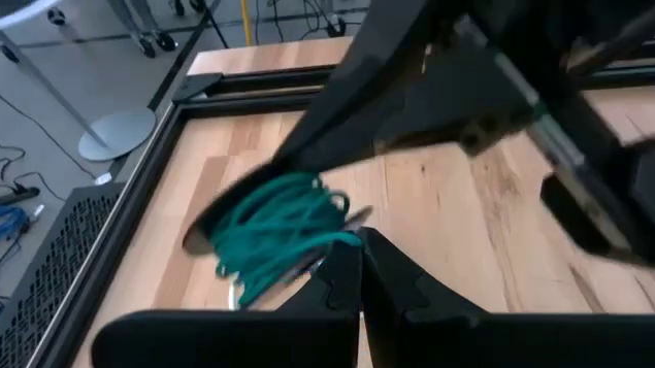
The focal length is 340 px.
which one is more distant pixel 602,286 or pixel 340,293 pixel 602,286
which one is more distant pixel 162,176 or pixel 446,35 pixel 162,176
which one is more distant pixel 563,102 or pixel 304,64 pixel 304,64
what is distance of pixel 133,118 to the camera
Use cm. 180.2 cm
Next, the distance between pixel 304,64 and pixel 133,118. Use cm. 163.7 cm
